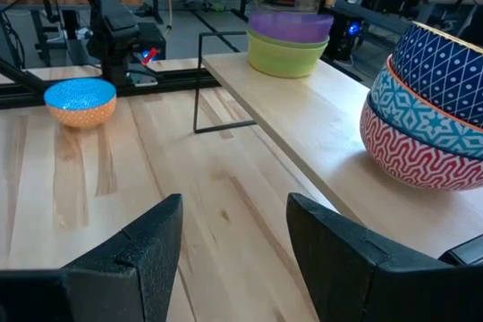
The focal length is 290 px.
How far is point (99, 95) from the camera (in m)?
0.548
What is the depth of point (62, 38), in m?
2.709
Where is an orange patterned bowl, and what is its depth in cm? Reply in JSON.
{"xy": [79, 97], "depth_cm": 54.5}
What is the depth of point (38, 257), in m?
0.328
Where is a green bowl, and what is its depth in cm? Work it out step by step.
Position in the image: (283, 62)
Endpoints: (248, 53), (316, 61)
Size in the image = sqrt((316 - 248)^2 + (61 - 53)^2) = 68 px
Actual size: about 9.5 cm
Distance from the camera = focal length * actual size / size in the image = 290 * 9.5 / 68 = 40.5 cm
